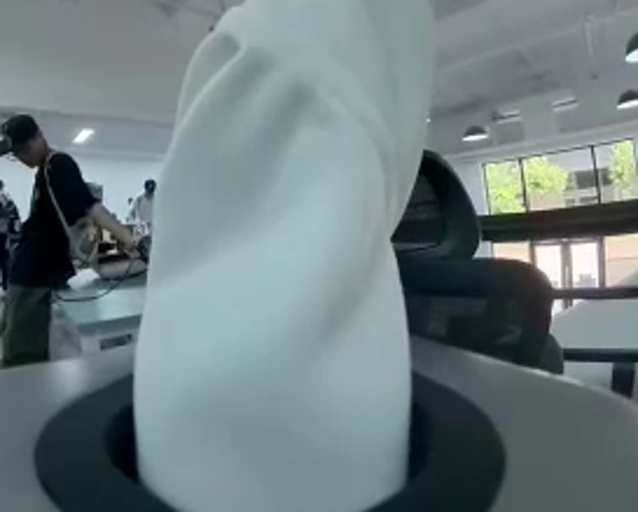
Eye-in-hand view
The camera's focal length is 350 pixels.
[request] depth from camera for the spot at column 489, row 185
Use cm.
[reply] The camera is 750.3 cm from the spot at column 489, row 185.
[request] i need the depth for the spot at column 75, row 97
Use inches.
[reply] It's about 115.7 in away.
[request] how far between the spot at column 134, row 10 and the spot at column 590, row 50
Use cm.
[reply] Somewhere around 677.4 cm.
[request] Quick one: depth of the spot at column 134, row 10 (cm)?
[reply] I'd estimate 313.2 cm.
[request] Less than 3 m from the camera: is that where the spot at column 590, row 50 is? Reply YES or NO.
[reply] NO
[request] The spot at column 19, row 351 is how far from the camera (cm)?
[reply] About 137.1 cm from the camera.
